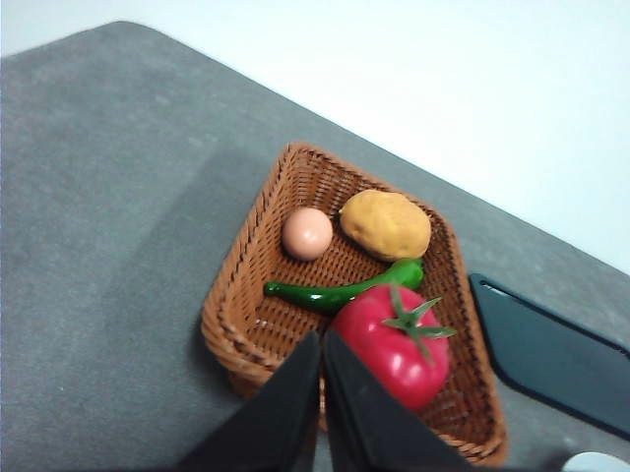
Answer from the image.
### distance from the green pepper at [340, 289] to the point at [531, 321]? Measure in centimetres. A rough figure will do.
31

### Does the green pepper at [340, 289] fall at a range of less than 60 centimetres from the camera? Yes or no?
yes

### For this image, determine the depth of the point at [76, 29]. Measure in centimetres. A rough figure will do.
64

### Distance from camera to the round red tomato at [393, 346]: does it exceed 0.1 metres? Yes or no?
yes

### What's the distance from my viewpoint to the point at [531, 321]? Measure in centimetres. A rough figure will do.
54

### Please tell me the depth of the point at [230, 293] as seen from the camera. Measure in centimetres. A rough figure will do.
25

